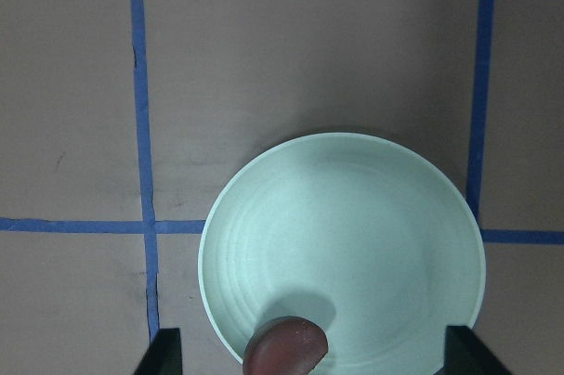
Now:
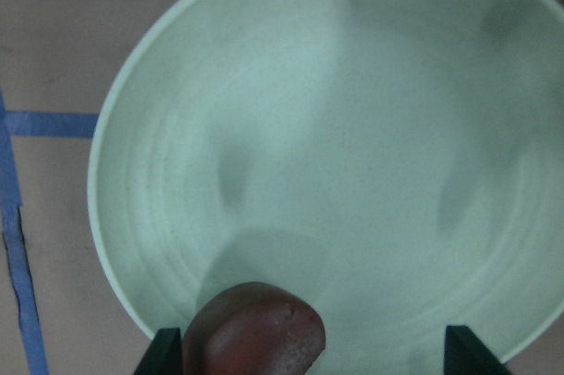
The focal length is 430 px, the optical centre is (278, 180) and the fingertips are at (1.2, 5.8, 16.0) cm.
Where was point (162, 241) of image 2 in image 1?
[234, 290]
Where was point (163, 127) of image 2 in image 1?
[235, 225]
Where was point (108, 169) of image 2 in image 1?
[208, 248]
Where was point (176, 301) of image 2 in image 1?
[241, 328]
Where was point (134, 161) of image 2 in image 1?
[220, 244]
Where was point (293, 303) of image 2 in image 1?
[309, 325]
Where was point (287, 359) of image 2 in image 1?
[305, 358]
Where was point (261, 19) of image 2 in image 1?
[284, 168]
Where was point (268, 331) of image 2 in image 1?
[290, 338]
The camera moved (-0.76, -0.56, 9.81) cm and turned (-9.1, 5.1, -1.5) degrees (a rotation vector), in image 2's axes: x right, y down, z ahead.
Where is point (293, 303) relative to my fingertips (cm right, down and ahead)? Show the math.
In image 1: (309, 325)
Lens distortion: small
Corrected for the turn = (309, 325) rotated by (9.1, -5.1, 1.5) degrees = (267, 252)
Disparity in y = 252 - 303 = -51 px
Pixels from centre = 252 - 180 = 72 px
Depth = (focal length × move down - pixels from centre × move ahead) / disparity = (430 × (-0.56) - 72 × 9.81) / (-51) = (-240.8 - 706.32) / (-51) = -947.12 / (-51) = 18.6 cm
Right of the camera = (x - centre x) × depth / focal length = (293 - 278) × 18.6 / 430 = 0.6 cm
Down from the camera = (y - centre y) × depth / focal length = (303 - 180) × 18.6 / 430 = 5.3 cm
Offset = (right, down, depth) - fingertips = (0.6, 5.3, 18.6) - (1.2, 5.8, 16.0) = (-0.6, -0.5, 2.6) cm
If I closed now, would that point be between the fingertips? no
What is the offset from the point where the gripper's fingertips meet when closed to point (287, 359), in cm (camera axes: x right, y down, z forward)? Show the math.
In image 1: (305, 358)
Lens distortion: small
Corrected for the turn = (305, 358) rotated by (9.1, -5.1, 1.5) degrees = (263, 282)
Disparity in y = 282 - 359 = -77 px
Pixels from centre = 282 - 180 = 102 px
Depth = (focal length × move down - pixels from centre × move ahead) / disparity = (430 × (-0.56) - 102 × 9.81) / (-77) = (-240.8 - 1000.62) / (-77) = -1241.42 / (-77) = 16.1 cm
Right of the camera = (x - centre x) × depth / focal length = (287 - 278) × 16.1 / 430 = 0.3 cm
Down from the camera = (y - centre y) × depth / focal length = (359 - 180) × 16.1 / 430 = 6.7 cm
Offset = (right, down, depth) - fingertips = (0.3, 6.7, 16.1) - (1.2, 5.8, 16.0) = (-0.9, 0.9, 0.1) cm
If I closed now, would that point be between the fingertips? yes
